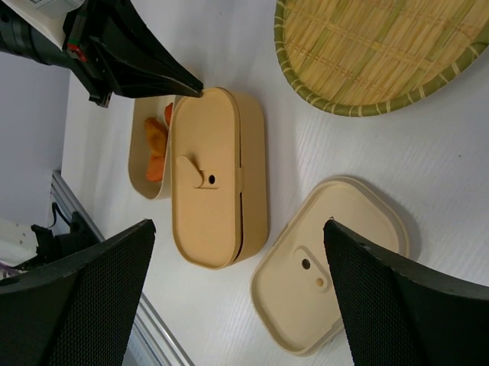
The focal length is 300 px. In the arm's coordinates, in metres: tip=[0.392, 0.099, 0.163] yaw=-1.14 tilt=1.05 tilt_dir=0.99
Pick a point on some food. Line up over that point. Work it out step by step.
Food: at (155, 144)
Going straight down, the gripper lands at: (350, 204)
Error right in the picture ≈ -0.275 m
Error up in the picture ≈ 0.065 m
Picture right, in the arm's axes = (cos(yaw), sin(yaw)) = (cos(-1.14), sin(-1.14)) = (0.418, -0.909)
Picture up, in the arm's axes = (-sin(yaw), cos(yaw)) = (0.909, 0.418)
Move = error right · picture right + error up · picture up = -0.275 · (0.418, -0.909) + 0.065 · (0.909, 0.418) = (-0.056, 0.277) m
Goal = tip + move = (0.392, 0.099) + (-0.056, 0.277) = (0.336, 0.376) m
Distance to move = √((-0.056)² + 0.277²) = 0.283 m
Lined up before the move (within 0.02 m)? 0.283 ≥ 0.02, so no
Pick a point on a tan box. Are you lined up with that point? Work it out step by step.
Tan box: at (218, 175)
Going straight down, the gripper lands at: (350, 204)
Error right in the picture ≈ -0.124 m
Error up in the picture ≈ 0.023 m
Picture right, in the arm's axes = (cos(yaw), sin(yaw)) = (cos(-1.14), sin(-1.14)) = (0.418, -0.909)
Picture up, in the arm's axes = (-sin(yaw), cos(yaw)) = (0.909, 0.418)
Move = error right · picture right + error up · picture up = -0.124 · (0.418, -0.909) + 0.023 · (0.909, 0.418) = (-0.031, 0.122) m
Goal = tip + move = (0.392, 0.099) + (-0.031, 0.122) = (0.361, 0.221) m
Distance to move = √((-0.031)² + 0.122²) = 0.126 m
Lined up (within 0.02 m)? 0.126 ≥ 0.02, so no
